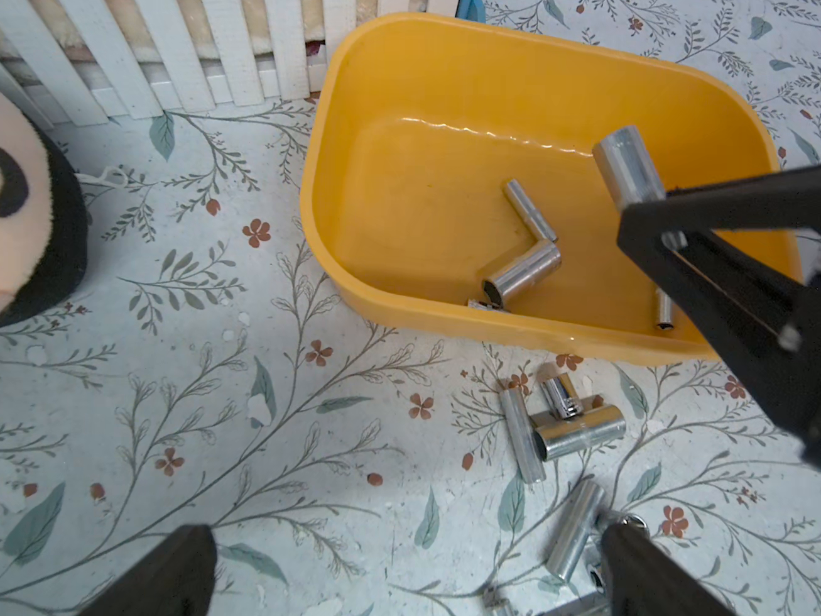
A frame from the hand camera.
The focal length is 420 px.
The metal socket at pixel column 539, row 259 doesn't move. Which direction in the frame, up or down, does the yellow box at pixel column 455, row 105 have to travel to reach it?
Down
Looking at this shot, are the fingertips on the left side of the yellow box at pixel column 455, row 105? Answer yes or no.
Yes
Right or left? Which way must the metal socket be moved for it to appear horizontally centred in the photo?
Left
